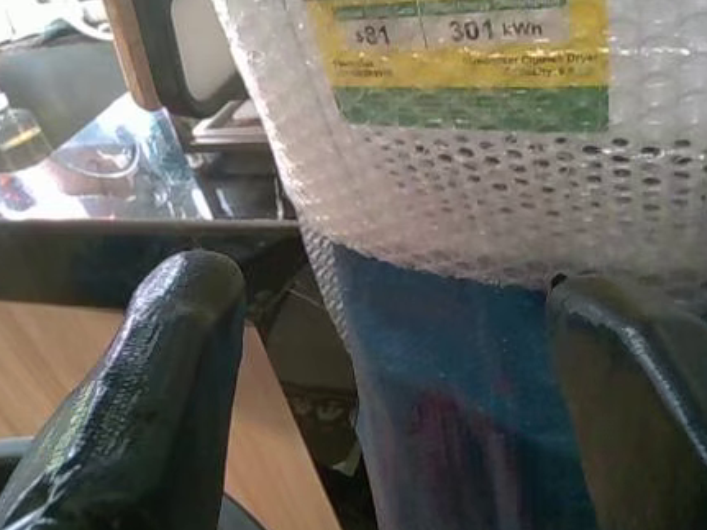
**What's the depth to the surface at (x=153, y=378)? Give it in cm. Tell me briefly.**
Close to 6.7 centimeters.

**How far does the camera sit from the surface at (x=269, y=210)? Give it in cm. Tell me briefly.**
Maybe 44.0 centimeters.

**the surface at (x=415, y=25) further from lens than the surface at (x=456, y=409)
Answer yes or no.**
no

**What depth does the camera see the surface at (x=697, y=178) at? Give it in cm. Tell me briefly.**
I'd say 17.6 centimeters.

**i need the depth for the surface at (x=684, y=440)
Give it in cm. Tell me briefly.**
The camera is 6.6 centimeters from the surface at (x=684, y=440).

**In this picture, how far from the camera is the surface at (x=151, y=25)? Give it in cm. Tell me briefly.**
Roughly 35.4 centimeters from the viewpoint.

